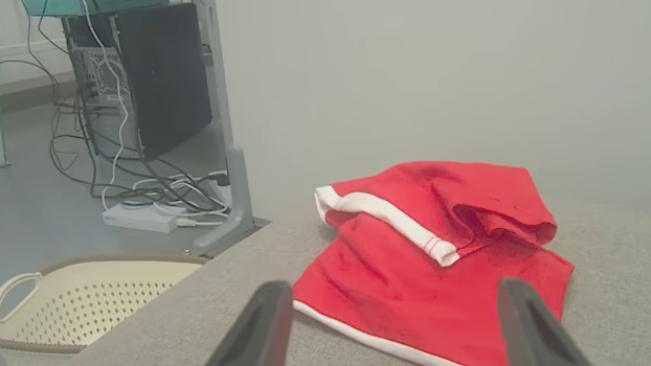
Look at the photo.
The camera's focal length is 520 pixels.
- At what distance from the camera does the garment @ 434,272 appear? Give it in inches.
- 13.1 in.
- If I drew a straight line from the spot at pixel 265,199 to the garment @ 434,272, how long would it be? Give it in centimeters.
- 87.0 cm.
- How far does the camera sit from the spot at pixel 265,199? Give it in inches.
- 46.5 in.
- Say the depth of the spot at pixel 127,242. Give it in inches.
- 53.7 in.
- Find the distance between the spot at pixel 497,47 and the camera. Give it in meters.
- 0.781 m.
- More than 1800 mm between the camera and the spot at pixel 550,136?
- No.
